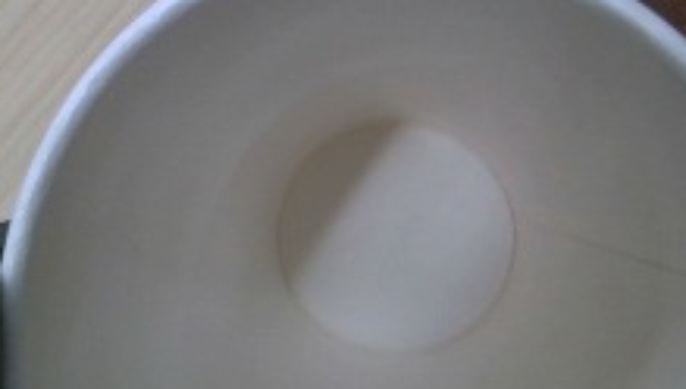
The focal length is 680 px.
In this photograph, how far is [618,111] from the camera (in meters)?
0.09

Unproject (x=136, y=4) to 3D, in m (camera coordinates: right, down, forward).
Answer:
(-0.059, -0.054, 0.189)

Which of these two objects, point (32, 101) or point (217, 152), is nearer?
point (217, 152)

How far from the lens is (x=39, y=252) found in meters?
0.07

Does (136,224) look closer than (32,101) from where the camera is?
Yes

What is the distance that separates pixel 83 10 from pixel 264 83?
0.396 ft

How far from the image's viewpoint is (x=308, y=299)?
15.3 cm

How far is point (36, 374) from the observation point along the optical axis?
75mm

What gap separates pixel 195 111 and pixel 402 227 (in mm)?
76

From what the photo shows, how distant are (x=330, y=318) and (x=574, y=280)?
0.06m

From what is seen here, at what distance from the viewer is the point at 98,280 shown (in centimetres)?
8.5

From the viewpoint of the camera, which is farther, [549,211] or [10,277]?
[549,211]

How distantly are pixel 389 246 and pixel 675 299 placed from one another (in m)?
0.07

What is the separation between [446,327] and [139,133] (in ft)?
0.31

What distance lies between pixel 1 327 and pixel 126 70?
32mm

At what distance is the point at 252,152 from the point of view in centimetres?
11.2

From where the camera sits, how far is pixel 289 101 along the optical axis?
105 mm

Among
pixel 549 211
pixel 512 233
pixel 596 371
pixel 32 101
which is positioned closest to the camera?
pixel 596 371

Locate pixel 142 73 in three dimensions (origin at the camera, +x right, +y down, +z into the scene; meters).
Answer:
(-0.022, -0.013, 0.074)

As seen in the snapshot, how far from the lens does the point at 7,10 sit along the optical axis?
0.628 feet

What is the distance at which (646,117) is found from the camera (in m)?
0.08

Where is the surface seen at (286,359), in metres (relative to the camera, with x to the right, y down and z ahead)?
(-0.011, 0.031, 0.128)

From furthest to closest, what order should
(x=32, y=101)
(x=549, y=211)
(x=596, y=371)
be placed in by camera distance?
1. (x=32, y=101)
2. (x=549, y=211)
3. (x=596, y=371)
